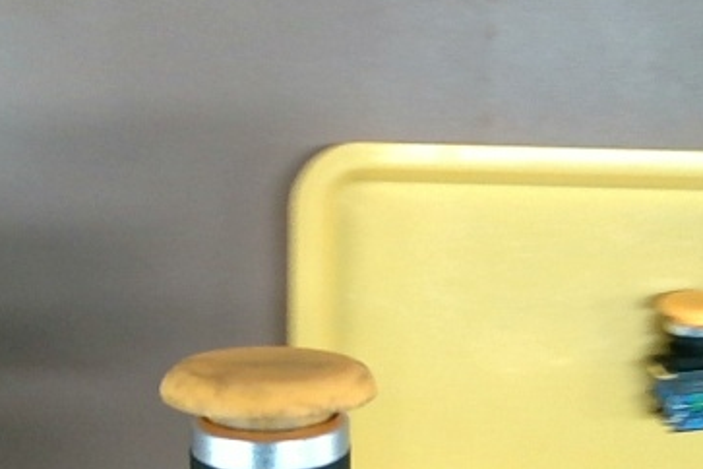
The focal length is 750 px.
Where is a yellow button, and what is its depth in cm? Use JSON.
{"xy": [268, 384], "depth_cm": 13.8}
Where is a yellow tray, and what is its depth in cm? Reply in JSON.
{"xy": [490, 278], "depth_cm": 45.1}
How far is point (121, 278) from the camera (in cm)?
45.3
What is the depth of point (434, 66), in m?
0.416
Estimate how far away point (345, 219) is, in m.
0.442
